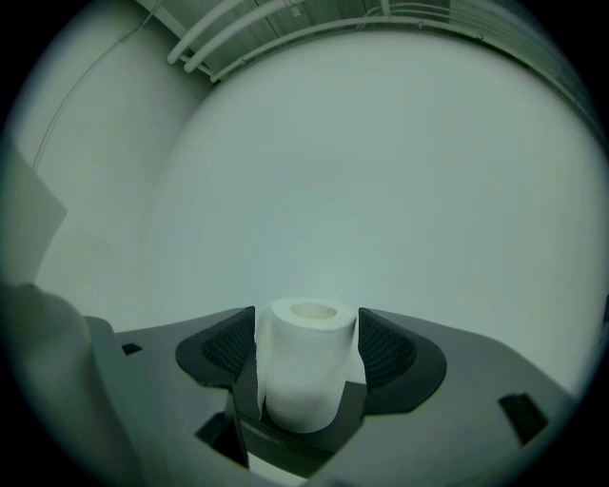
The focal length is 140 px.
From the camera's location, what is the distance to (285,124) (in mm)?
287

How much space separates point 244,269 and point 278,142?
10.88 inches

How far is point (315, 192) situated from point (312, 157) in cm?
7.6

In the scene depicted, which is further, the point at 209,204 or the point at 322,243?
the point at 209,204

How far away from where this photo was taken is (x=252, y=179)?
0.915 feet

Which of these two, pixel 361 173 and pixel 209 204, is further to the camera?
pixel 209 204

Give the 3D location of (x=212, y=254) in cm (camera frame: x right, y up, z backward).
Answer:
(-19.3, -2.7, -27.3)

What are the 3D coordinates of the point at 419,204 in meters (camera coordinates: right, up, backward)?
(0.156, 0.050, -0.162)

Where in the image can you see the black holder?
(284, 438)

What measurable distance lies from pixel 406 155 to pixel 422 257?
158 millimetres

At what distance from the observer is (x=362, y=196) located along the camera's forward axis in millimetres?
193

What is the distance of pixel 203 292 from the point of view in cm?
26.1

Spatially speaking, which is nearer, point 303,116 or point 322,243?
point 322,243

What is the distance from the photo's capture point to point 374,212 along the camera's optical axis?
0.183 metres

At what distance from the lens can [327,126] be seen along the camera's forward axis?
242 millimetres

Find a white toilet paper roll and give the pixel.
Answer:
[303, 366]

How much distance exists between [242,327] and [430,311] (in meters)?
0.206

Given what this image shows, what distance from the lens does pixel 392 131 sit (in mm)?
192

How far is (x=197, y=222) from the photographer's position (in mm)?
322
